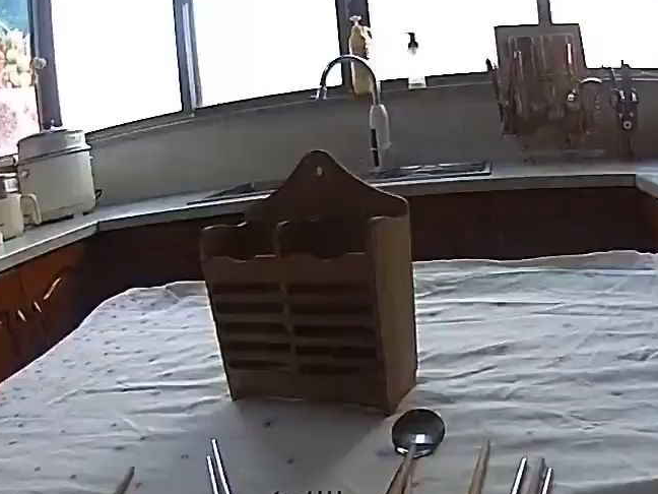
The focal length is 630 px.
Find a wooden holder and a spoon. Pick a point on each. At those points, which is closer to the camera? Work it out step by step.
Wooden holder: at (310, 285), depth ≈ 43.4 cm
Spoon: at (417, 432), depth ≈ 39.3 cm
Compare the depths: 39.3 < 43.4
Answer: spoon
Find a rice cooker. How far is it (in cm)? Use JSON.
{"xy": [56, 161], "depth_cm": 173.3}
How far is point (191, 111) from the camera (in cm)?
209.3
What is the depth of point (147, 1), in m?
2.04
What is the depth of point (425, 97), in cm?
192.6
